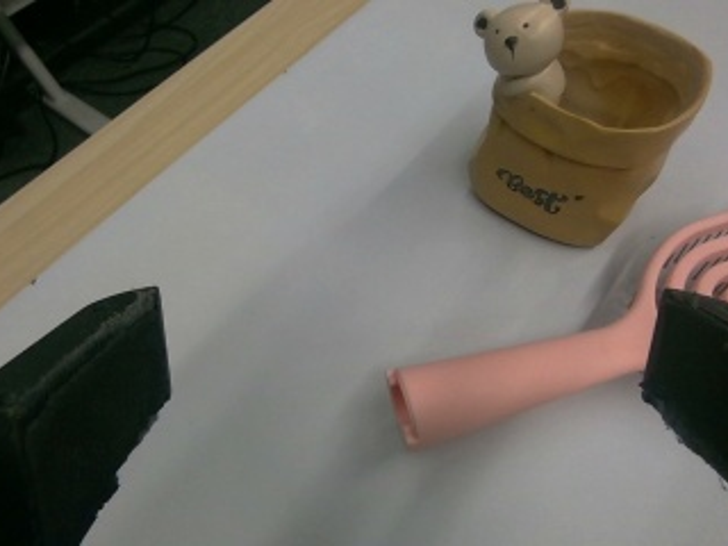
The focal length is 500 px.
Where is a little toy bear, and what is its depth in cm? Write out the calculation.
Pixel: (519, 30)
Edges: (485, 51), (560, 51)
Size in the image = 560 - 485 = 75 px
Actual size ≈ 2.7 cm
Distance = focal length * actual size / size in the image = 500 * 2.7 / 75 = 18.0 cm
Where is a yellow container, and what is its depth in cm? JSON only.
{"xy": [572, 155], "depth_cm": 19.3}
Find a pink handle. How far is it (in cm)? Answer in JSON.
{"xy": [456, 394], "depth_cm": 17.8}
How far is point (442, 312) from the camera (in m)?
0.231
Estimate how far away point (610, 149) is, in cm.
18.2
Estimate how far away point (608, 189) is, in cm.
20.0
